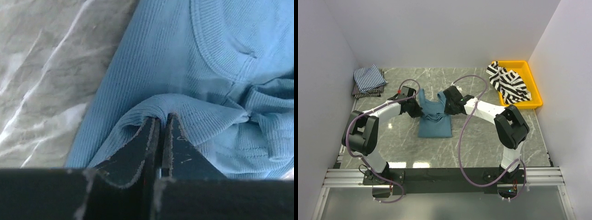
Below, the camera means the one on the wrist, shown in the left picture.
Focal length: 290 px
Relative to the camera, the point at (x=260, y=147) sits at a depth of 20.3 centimeters.
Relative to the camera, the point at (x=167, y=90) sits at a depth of 18.0 centimeters.
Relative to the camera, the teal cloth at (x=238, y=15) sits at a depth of 17.2 centimeters.
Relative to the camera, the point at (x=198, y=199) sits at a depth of 3.2 centimeters.
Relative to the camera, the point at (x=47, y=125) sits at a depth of 16.9 centimeters.
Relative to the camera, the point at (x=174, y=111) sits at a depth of 15.6 centimeters.
